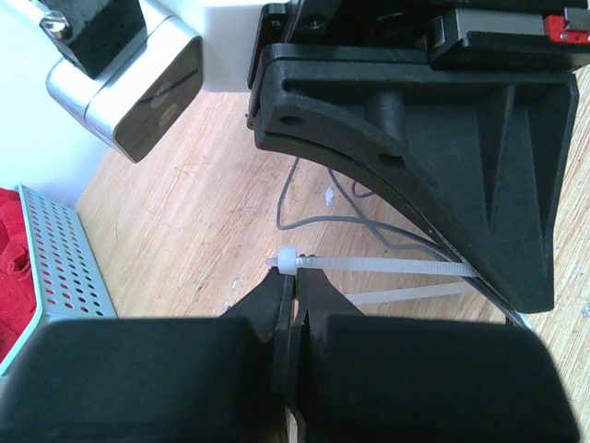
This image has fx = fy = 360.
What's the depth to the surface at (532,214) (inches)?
About 4.9 inches.

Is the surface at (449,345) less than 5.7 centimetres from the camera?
yes

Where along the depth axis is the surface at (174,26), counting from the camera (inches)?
The surface at (174,26) sits about 3.8 inches away.

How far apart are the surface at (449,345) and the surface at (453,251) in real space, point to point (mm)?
approx 103 millimetres

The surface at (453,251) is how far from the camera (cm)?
12.7 centimetres, roughly.

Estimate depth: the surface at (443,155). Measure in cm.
11.6 centimetres.

